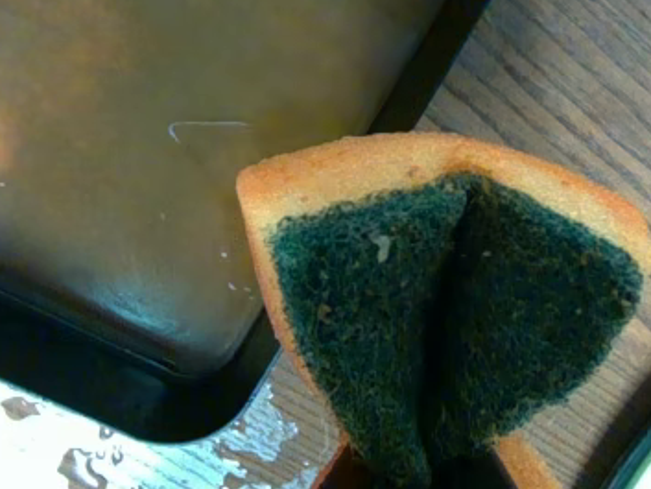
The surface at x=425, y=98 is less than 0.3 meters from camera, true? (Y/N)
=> Y
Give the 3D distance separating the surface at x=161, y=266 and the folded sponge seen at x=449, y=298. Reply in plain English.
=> The segment joining the surface at x=161, y=266 and the folded sponge seen at x=449, y=298 has a length of 158 millimeters.
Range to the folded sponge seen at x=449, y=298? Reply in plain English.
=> Along the camera's viewing axis, the folded sponge seen at x=449, y=298 is 76 millimeters out.
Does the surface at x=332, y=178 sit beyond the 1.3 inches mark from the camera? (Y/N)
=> Y
